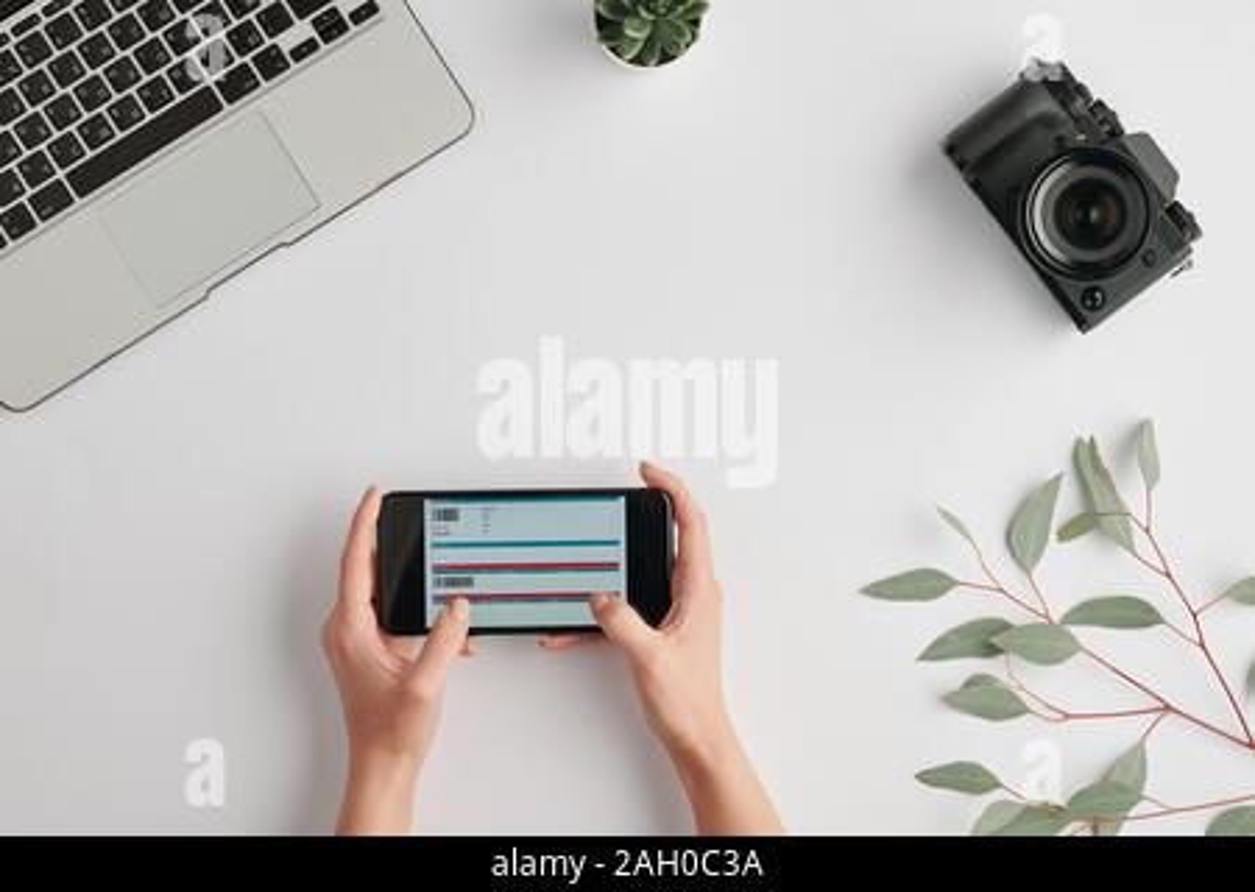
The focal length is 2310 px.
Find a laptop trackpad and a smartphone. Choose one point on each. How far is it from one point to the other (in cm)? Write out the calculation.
Laptop trackpad: at (207, 207), depth: about 120.2 cm
Smartphone: at (522, 558), depth: about 119.4 cm
Difference across the image: about 24.6 cm
Depth difference = 120.2 - 119.4 = 0.8 cm
Straight-line distance = sqrt(difference across the image^2 + depth difference^2) = sqrt(24.6^2 + 0.8^2) = 24.6 cm
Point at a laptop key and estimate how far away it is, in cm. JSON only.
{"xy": [143, 140], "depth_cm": 119.4}
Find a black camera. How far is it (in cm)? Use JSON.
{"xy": [1075, 193], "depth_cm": 119.7}
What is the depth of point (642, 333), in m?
1.222
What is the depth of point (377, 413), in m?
1.222
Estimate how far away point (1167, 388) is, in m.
1.230
